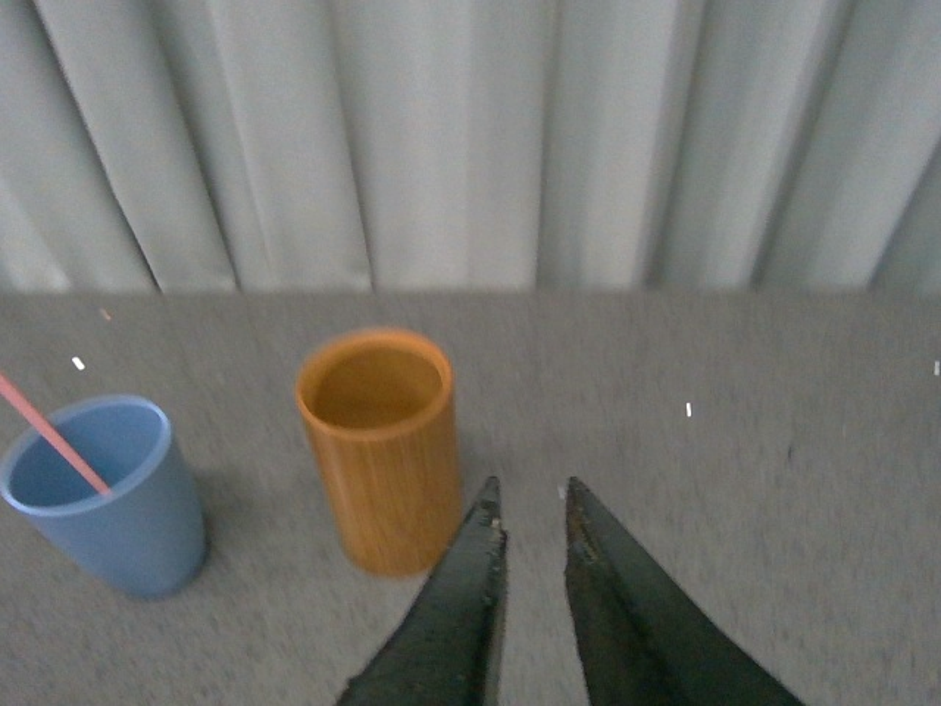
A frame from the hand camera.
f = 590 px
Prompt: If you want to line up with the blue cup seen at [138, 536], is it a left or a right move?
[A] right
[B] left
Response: [B]

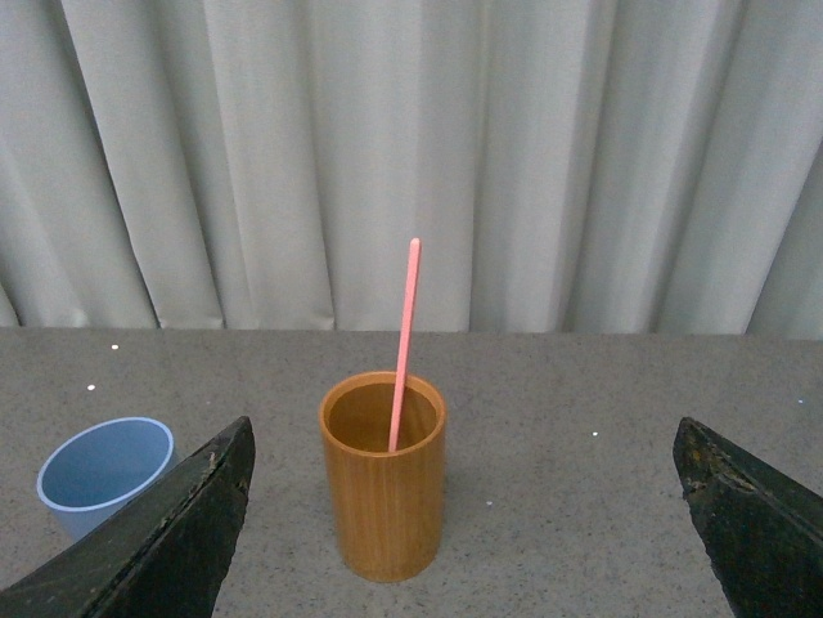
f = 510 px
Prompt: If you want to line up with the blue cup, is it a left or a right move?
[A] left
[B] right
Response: [A]

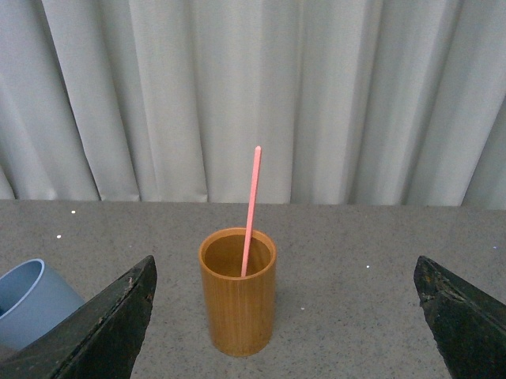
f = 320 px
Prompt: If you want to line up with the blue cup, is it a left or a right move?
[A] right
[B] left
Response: [B]

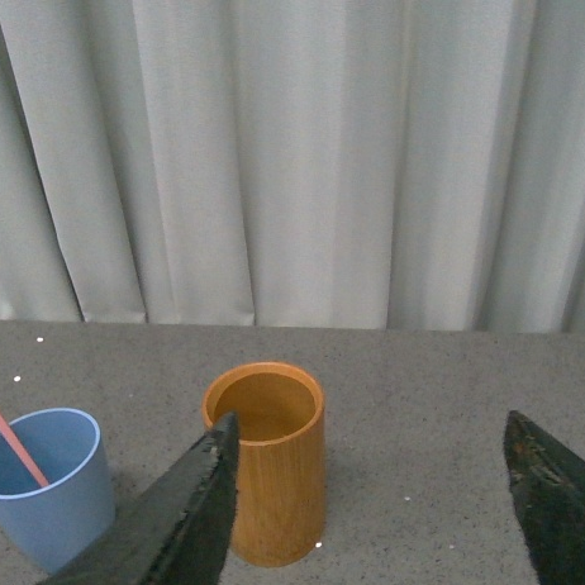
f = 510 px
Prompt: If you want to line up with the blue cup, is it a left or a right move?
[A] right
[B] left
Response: [B]

